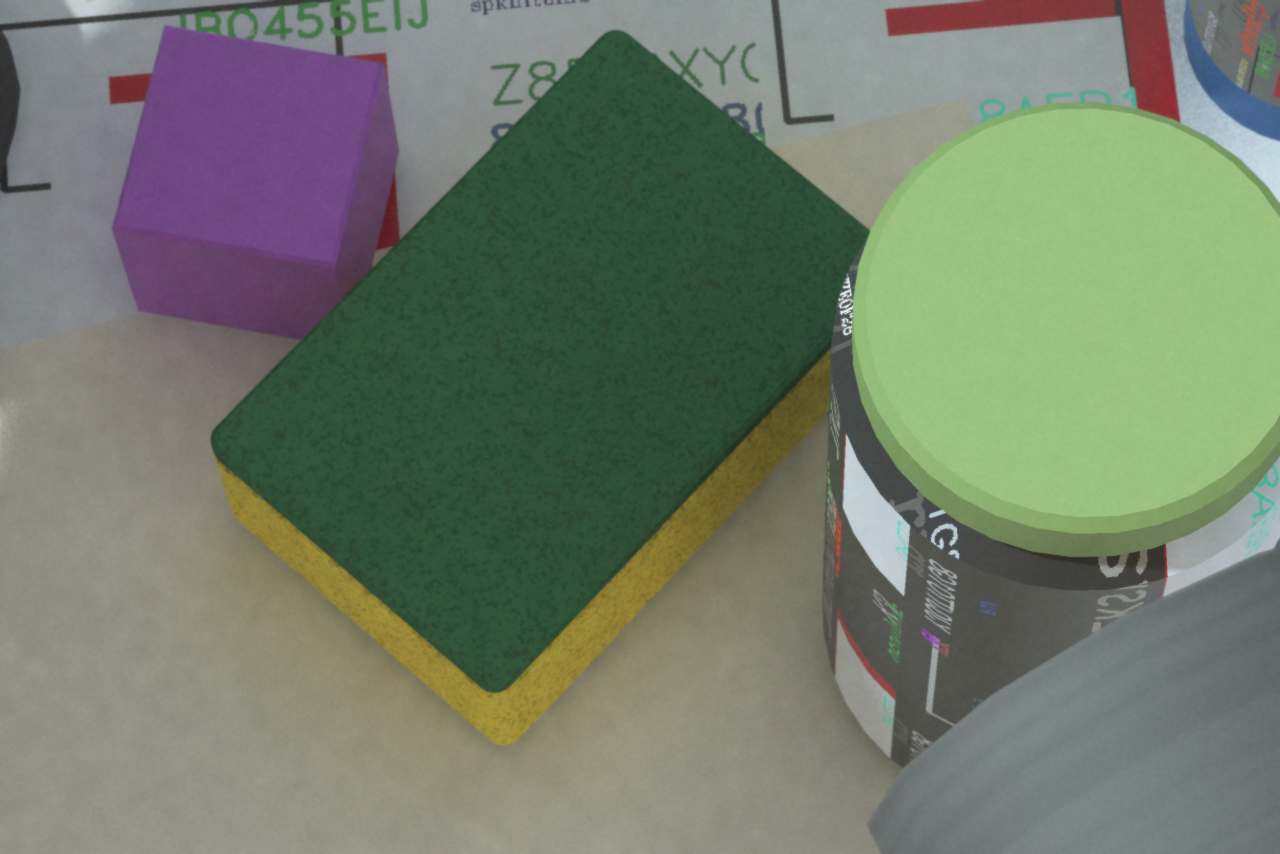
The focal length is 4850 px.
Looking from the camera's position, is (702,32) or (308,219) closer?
(308,219)

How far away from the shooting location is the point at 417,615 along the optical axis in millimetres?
857

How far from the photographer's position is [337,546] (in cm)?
86.2

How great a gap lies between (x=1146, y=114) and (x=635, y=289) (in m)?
0.142

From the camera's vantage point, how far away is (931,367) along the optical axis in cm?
74.8

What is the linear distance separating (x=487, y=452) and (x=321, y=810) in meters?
0.075

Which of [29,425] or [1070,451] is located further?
[29,425]

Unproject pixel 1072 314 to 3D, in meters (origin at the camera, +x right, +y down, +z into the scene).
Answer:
(0.067, -0.017, 0.750)

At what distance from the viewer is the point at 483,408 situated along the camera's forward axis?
34.25 inches

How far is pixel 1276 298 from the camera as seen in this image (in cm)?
75.1

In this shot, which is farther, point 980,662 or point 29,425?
point 29,425

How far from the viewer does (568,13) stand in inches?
37.03

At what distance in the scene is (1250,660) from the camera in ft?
1.480

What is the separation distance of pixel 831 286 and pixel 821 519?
5.0 centimetres

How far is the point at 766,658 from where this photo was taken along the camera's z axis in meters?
0.893

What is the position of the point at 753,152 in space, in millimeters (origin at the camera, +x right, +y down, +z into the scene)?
(21, -50, 886)

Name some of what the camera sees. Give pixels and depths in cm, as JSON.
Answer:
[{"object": "sponge", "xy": [549, 386], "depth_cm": 87.1}, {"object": "jar", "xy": [1043, 404], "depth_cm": 74.5}]

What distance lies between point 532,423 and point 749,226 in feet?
0.179
